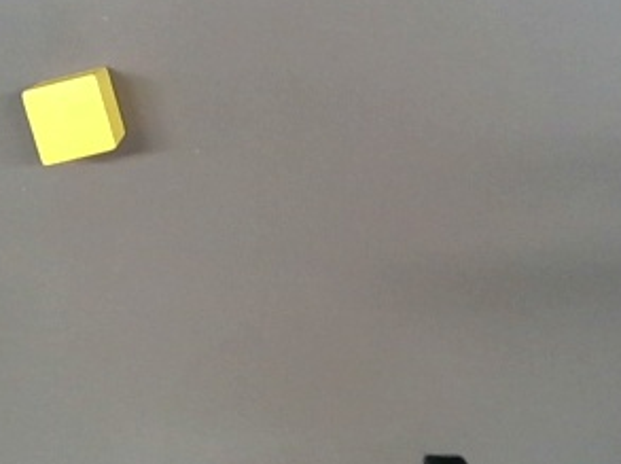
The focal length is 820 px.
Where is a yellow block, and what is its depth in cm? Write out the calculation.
Position in the image: (75, 117)
Endpoints: (31, 130), (119, 106)
Apparent size = √((119 − 31)² + (130 − 106)²) = 91 px
Actual size ≈ 5.8 cm
Distance = focal length × actual size ÷ apparent size = 820 × 5.8 ÷ 91 = 52.3 cm
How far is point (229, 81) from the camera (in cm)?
55.7
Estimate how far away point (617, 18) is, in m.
0.541
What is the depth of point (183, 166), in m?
0.572
